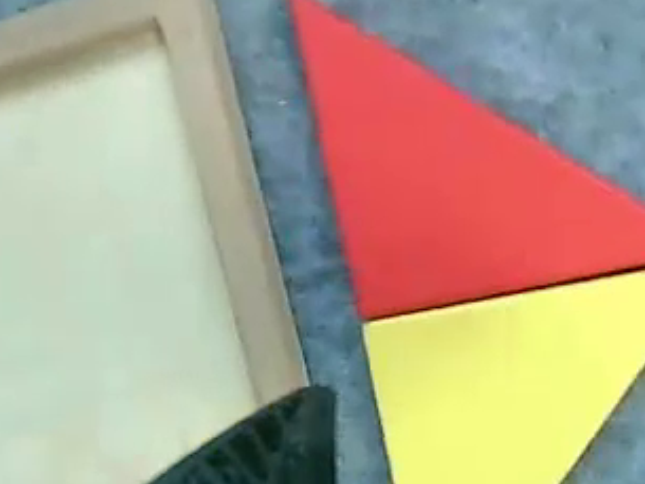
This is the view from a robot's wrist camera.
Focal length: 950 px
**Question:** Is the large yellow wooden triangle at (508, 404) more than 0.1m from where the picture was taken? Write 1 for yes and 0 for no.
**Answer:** 1

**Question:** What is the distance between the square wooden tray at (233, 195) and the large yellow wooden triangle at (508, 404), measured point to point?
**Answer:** 0.069m

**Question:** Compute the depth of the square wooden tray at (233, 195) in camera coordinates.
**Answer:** 0.196m

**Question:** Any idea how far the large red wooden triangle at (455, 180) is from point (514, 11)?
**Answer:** 0.036m

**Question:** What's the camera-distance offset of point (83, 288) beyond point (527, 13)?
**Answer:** 0.028m

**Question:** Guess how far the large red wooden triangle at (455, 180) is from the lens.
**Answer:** 0.183m

